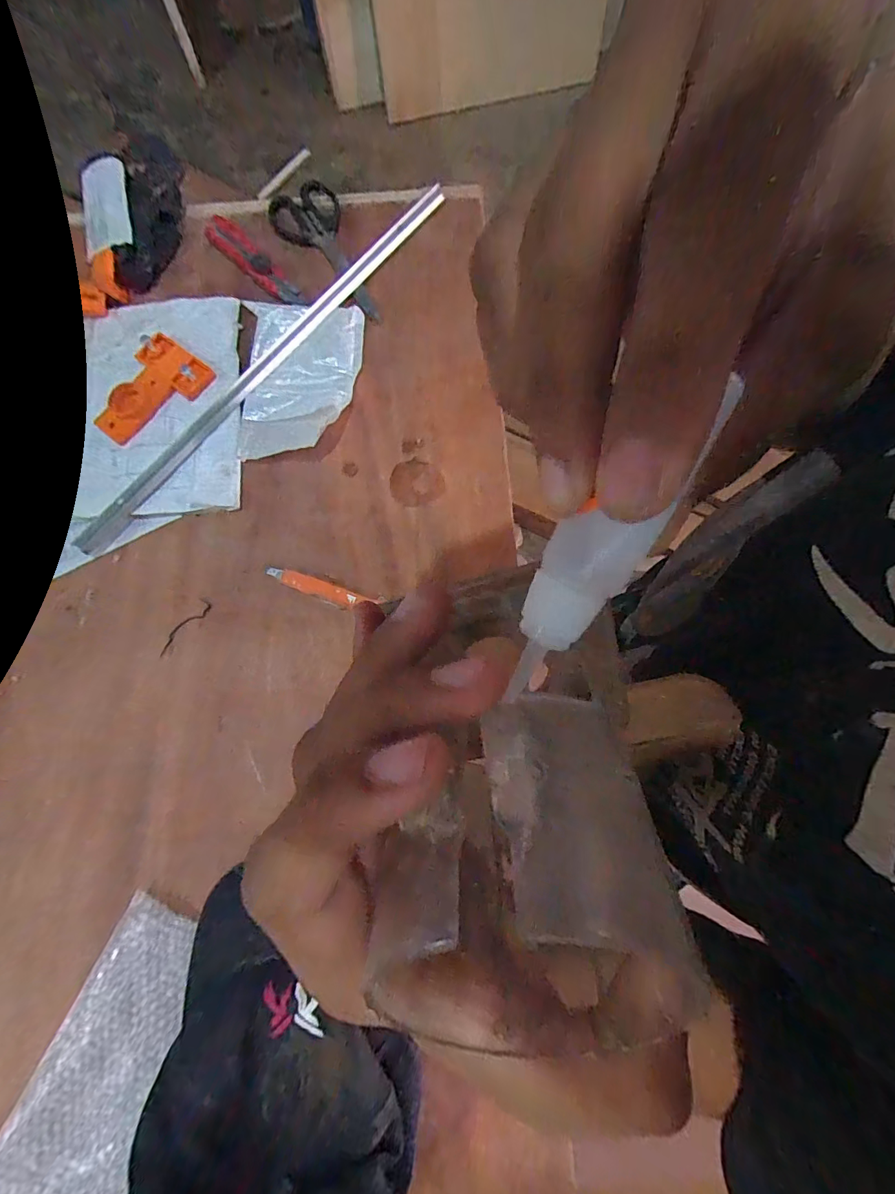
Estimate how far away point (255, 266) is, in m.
0.48
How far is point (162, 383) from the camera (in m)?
0.43
